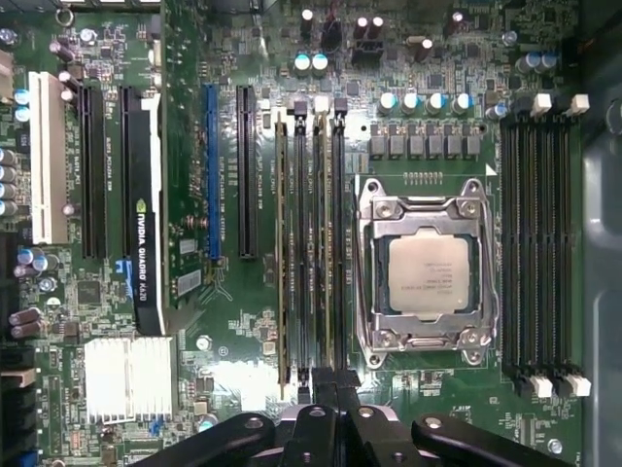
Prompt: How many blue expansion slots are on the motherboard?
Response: One

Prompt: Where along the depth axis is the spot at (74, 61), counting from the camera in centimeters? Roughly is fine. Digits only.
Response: 20

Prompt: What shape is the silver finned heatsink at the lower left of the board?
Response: Roughly square

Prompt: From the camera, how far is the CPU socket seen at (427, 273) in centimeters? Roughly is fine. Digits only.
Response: 20

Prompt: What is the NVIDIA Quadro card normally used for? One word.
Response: Graphics

